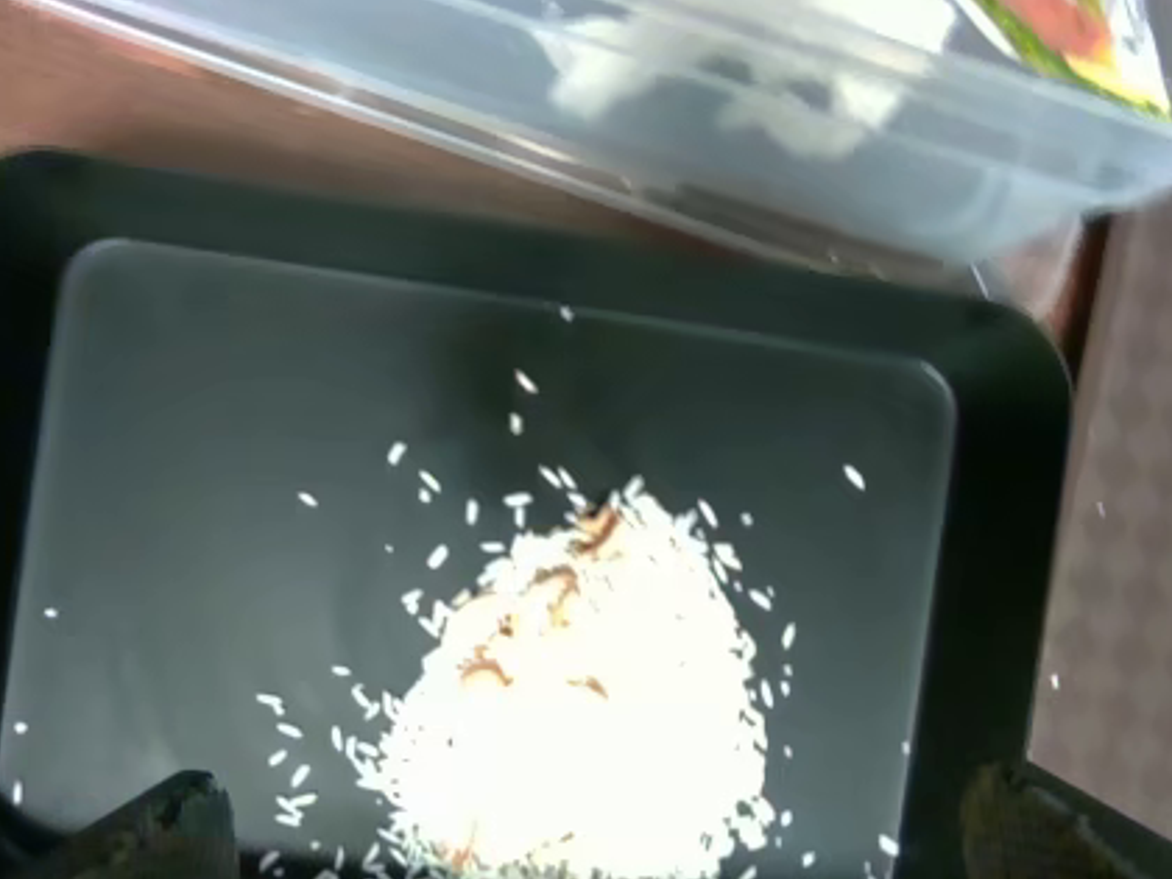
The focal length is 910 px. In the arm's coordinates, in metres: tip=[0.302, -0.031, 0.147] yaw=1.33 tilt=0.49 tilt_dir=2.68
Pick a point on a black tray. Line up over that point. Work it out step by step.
Black tray: at (191, 336)
Going straight down, the gripper lands at: (523, 627)
Gap right in the picture ≈ -0.089 m
Gap up in the picture ≈ 0.077 m
Picture right, in the arm's axes = (cos(yaw), sin(yaw)) = (cos(1.33), sin(1.33)) = (0.238, 0.971)
Picture up, in the arm's axes = (-sin(yaw), cos(yaw)) = (-0.971, 0.238)
Move = gap right × picture right + gap up × picture up = -0.089 × (0.238, 0.971) + 0.077 × (-0.971, 0.238) = (-0.096, -0.068) m
New position = tip + move = (0.302, -0.031) + (-0.096, -0.068) = (0.206, -0.099) m
Length of the move = √((-0.096)² + (-0.068)²) = 0.118 m
Lined up before the move (within 0.02 m)? 0.118 ≥ 0.02, so no
